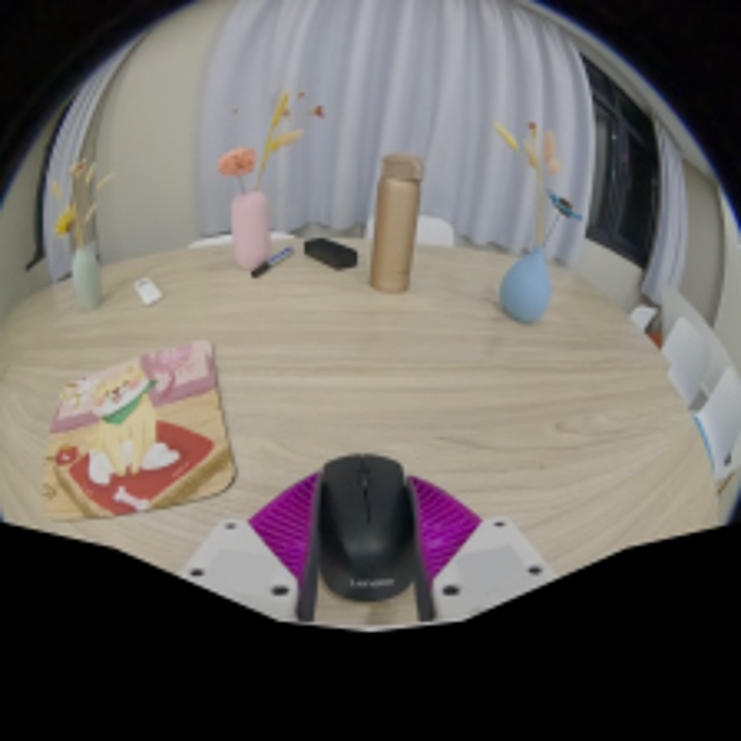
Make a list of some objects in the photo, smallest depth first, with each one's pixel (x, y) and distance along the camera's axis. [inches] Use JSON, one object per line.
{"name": "small white object", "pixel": [494, 567], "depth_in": 2.7}
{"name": "small white object", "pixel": [236, 564], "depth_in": 2.7}
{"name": "brown bottle", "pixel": [398, 183], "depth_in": 13.2}
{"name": "blue vase", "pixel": [524, 289], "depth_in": 15.1}
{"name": "small white object", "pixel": [147, 289], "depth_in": 15.8}
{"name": "pink vase", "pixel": [249, 210], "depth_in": 15.9}
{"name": "black case", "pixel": [339, 256], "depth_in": 19.4}
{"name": "white chair", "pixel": [431, 229], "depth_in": 40.0}

